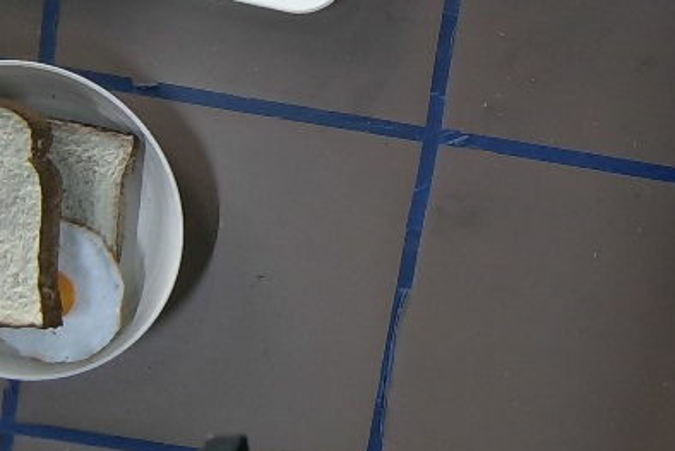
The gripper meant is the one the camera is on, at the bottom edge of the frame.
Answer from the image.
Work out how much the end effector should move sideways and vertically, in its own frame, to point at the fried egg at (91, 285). left 0.222m, then down 0.056m
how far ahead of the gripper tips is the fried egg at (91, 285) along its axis 0.329m
